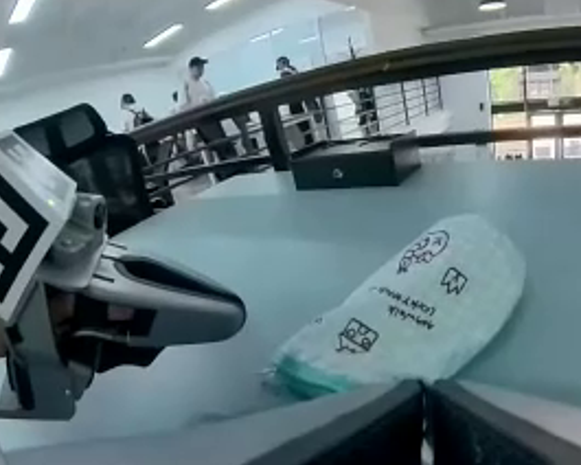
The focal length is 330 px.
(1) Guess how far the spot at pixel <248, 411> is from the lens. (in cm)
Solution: approx. 25.0 cm
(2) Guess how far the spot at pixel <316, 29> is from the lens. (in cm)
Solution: approx. 484.0 cm
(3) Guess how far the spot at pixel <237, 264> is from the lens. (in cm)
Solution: approx. 49.6 cm
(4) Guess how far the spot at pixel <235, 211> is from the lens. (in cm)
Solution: approx. 74.4 cm
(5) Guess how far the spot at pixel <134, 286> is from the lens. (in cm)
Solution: approx. 21.1 cm
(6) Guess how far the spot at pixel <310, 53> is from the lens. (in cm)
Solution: approx. 499.9 cm
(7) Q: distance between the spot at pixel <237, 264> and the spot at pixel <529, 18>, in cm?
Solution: approx. 662.6 cm
